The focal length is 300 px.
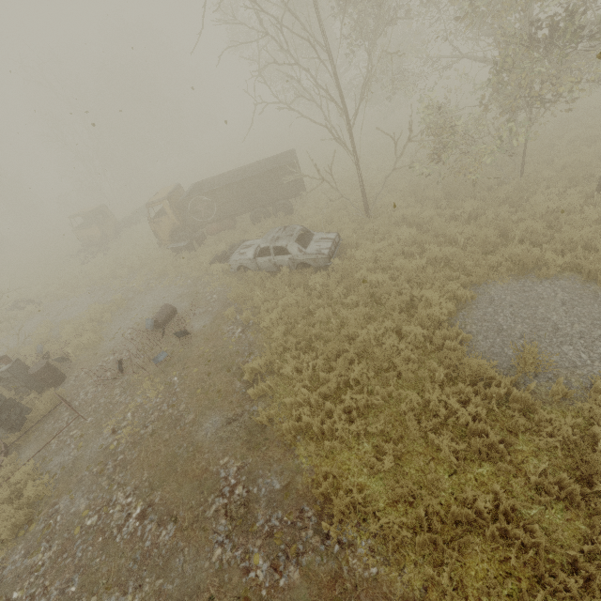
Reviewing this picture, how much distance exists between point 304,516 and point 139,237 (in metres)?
20.0

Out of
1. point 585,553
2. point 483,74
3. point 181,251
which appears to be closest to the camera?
point 585,553

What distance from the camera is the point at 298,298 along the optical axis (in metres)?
9.96

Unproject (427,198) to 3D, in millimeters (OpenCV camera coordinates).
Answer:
(5280, -4228, 12469)

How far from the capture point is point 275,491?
5.54 metres

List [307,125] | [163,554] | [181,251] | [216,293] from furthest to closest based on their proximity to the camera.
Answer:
[307,125] > [181,251] > [216,293] > [163,554]

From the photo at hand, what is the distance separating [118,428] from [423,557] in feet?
24.4

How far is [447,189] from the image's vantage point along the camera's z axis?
11703 millimetres

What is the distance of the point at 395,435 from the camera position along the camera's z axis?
17.7 ft

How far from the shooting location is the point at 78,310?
14422 mm

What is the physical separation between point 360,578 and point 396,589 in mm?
502

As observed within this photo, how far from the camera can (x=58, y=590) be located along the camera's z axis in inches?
210

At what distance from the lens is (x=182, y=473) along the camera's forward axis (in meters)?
6.36

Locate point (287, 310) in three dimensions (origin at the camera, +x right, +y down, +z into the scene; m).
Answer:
(-0.37, 0.29, 8.75)

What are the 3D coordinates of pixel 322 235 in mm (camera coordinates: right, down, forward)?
(822, -2431, 11195)

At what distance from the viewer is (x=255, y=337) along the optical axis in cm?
905

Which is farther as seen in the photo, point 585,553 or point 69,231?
point 69,231

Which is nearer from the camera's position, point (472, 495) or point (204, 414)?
point (472, 495)

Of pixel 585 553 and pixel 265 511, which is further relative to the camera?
pixel 265 511

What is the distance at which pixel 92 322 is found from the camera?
13.0 m

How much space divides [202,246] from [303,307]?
8.22m
